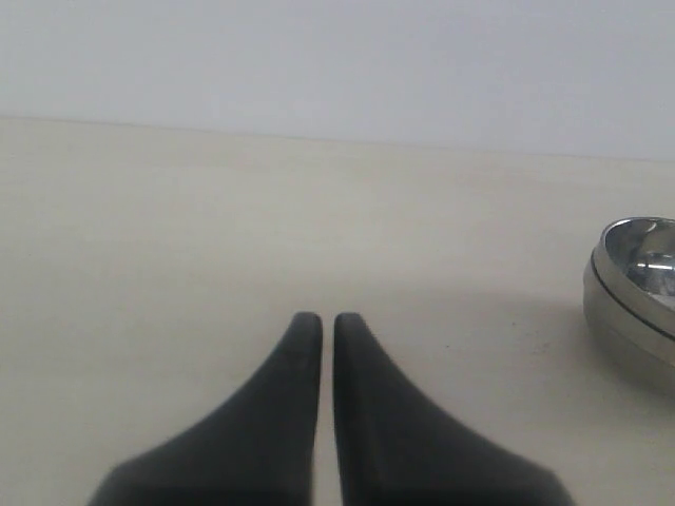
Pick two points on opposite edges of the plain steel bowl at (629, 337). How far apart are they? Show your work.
Physical size ~ 11.1 cm
Edge pixels: (629, 218), (629, 370)
Size in pixels = 370 - 218 = 152 px
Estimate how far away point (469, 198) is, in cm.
57.5
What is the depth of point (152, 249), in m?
0.446
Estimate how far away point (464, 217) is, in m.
0.537
